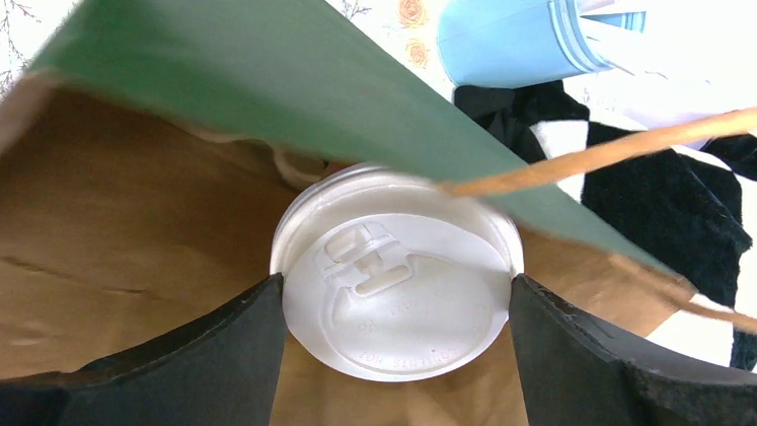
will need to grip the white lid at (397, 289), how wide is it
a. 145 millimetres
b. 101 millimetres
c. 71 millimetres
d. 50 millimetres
c
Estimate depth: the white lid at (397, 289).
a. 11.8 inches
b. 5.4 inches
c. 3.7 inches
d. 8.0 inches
b
